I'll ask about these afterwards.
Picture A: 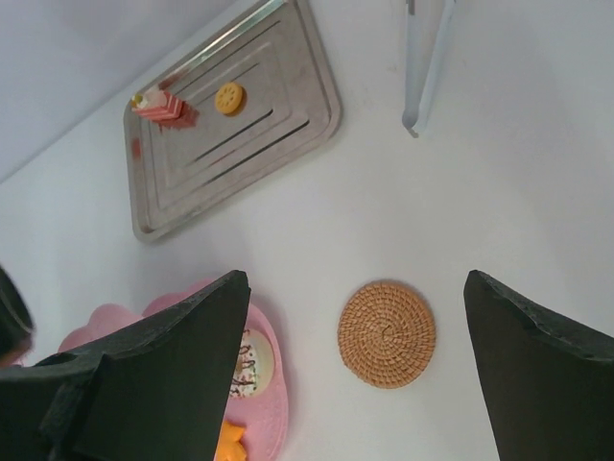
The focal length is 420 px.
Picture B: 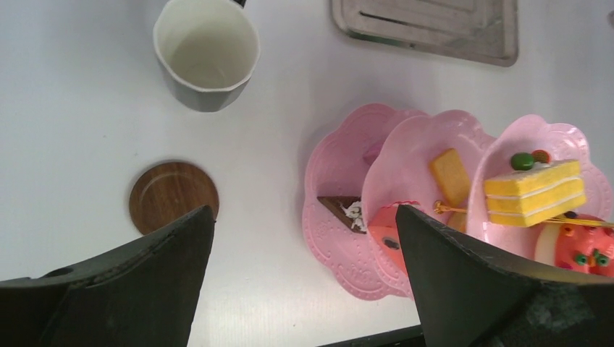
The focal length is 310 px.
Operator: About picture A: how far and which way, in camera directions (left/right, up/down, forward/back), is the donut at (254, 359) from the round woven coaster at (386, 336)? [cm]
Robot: Left by 13.0 centimeters, then down by 2.8 centimeters, then forward by 1.9 centimeters
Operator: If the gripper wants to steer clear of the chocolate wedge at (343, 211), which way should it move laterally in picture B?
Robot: Left
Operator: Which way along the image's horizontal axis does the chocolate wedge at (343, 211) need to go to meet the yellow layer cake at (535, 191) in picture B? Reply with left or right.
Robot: Right
